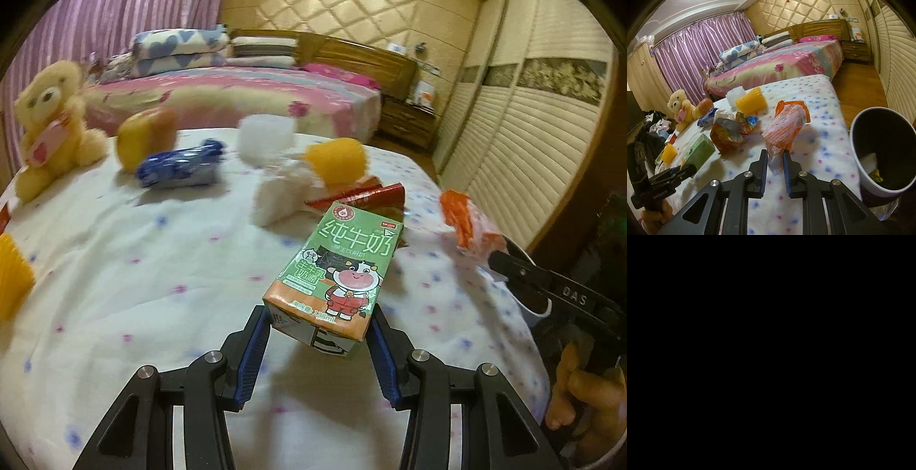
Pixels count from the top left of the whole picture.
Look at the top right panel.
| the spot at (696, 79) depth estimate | 73.7 in |
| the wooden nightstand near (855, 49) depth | 48.7 in |
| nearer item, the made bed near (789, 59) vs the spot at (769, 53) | The made bed near (789, 59) |
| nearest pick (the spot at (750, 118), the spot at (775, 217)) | The spot at (775, 217) |
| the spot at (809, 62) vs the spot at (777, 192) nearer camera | The spot at (777, 192) |
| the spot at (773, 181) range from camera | 5.7 in |
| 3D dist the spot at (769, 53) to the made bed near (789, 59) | 35.4 in |
